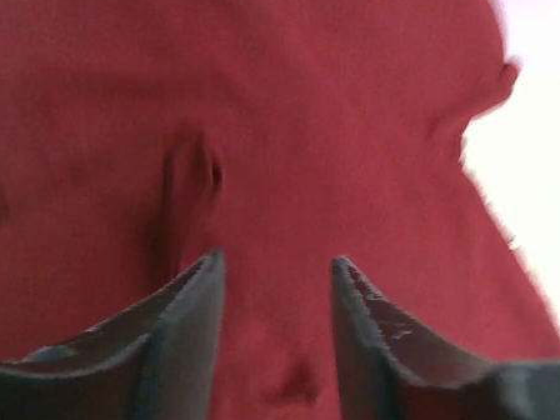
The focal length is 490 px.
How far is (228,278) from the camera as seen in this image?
255 millimetres

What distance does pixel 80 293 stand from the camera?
0.701 feet

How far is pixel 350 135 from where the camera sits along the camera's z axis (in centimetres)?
28.3

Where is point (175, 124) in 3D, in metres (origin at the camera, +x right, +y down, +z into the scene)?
(-0.048, -0.039, 0.225)

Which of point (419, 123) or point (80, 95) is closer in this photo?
point (80, 95)

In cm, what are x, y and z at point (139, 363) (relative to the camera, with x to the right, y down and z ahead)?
(-2.1, 2.3, 7.3)

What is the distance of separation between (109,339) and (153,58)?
0.516ft

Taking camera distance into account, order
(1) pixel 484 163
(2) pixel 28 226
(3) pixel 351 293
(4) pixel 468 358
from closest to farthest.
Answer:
(4) pixel 468 358, (3) pixel 351 293, (2) pixel 28 226, (1) pixel 484 163

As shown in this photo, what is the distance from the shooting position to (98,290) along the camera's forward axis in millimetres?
219

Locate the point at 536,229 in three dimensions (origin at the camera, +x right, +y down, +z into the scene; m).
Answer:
(0.227, 0.017, 0.423)

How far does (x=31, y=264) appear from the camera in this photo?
0.201 meters

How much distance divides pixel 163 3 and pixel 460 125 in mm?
215

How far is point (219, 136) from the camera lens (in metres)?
0.239

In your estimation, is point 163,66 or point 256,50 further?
point 256,50

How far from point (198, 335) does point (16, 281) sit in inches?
4.90

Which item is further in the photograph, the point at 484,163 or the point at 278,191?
the point at 484,163

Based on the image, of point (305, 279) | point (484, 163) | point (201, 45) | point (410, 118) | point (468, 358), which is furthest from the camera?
point (484, 163)

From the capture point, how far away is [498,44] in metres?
0.346

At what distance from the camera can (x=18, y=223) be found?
0.196 meters

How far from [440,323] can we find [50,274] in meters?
0.274

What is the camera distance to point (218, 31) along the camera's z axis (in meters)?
0.228

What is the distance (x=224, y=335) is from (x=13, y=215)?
0.389ft

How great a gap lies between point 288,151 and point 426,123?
11.0cm
